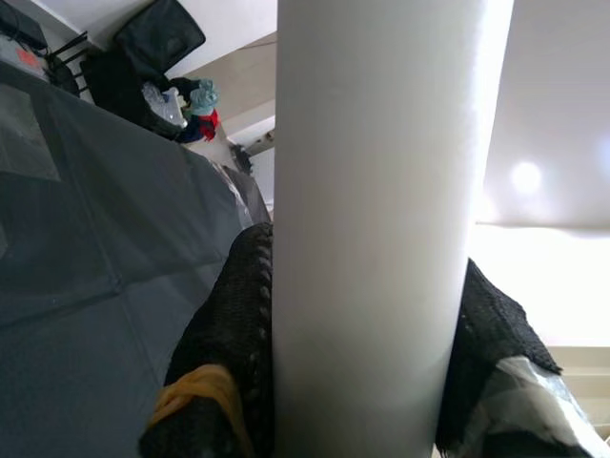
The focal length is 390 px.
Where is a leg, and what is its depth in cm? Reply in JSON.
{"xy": [372, 191], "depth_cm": 5.2}
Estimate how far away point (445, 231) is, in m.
0.055
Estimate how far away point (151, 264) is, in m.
0.280
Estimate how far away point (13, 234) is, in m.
0.176
